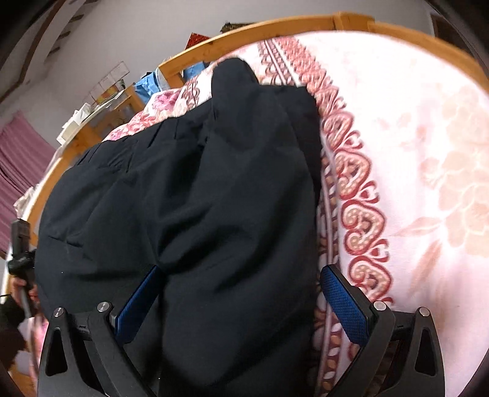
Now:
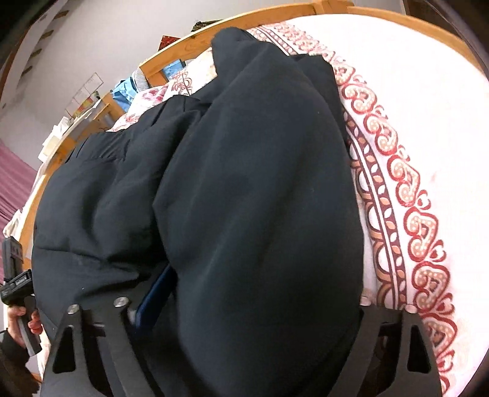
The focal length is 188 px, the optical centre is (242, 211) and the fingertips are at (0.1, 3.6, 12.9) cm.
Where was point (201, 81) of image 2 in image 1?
[207, 94]
